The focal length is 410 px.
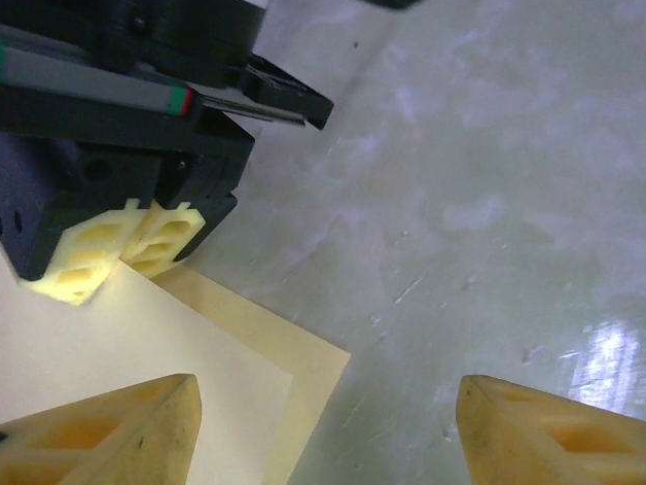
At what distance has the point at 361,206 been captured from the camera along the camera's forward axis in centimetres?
17.4

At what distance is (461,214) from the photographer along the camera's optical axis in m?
0.165

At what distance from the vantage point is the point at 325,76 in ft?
0.676

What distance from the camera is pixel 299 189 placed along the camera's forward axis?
0.182 m

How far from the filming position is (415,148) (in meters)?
0.181

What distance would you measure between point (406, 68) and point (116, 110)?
15.6 centimetres

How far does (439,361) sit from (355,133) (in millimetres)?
107

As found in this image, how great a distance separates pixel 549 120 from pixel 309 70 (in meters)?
0.118

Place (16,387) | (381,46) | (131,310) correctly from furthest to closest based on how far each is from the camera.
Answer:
(381,46) > (16,387) > (131,310)

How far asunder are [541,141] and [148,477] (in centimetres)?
18.3

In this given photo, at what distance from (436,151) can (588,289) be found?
8.1cm

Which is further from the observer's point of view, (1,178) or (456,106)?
(456,106)

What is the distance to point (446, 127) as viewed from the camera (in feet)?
0.601

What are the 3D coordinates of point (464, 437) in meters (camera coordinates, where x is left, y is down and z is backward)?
(-0.032, 0.044, -0.091)

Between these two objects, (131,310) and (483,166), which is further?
(483,166)

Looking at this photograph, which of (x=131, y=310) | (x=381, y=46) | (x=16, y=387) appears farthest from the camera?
(x=381, y=46)

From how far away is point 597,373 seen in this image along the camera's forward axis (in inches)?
5.32

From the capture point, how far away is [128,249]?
0.127m

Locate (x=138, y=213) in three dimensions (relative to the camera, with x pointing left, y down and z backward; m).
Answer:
(0.051, -0.008, -0.111)

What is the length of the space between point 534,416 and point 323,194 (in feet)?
0.413

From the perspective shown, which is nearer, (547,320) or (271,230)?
(547,320)

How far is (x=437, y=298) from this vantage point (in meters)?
0.154

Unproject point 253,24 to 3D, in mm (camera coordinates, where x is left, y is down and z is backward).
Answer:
(17, -55, -101)
